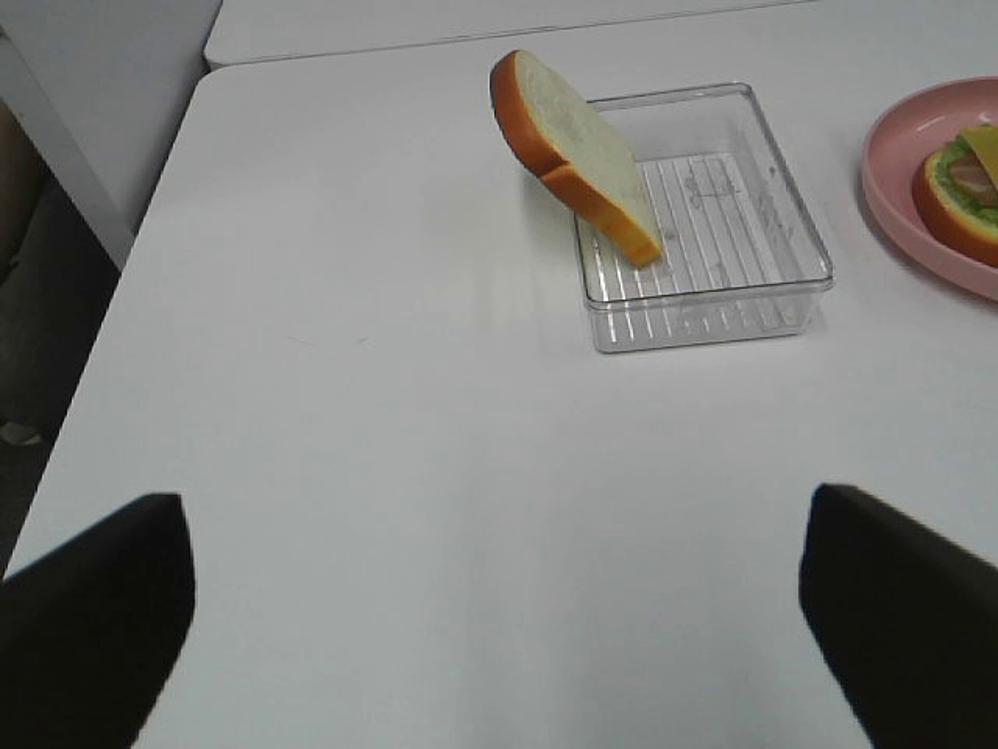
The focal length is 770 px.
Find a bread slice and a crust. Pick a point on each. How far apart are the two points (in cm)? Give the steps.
Bread slice: at (555, 133), depth: about 43.3 cm
Crust: at (541, 159), depth: about 42.3 cm
Gap in the image plane: about 1.9 cm
Depth gap = 43.3 - 42.3 = 1.0 cm
Total distance = sqrt(gap in the image plane^2 + depth gap^2) = sqrt(1.9^2 + 1.0^2) = 2.1 cm
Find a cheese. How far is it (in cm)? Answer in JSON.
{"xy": [983, 139], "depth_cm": 47.8}
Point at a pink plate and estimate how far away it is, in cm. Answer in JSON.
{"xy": [920, 124], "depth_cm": 53.1}
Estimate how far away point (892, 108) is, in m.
0.519
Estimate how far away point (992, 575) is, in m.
0.091
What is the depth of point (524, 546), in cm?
37.6
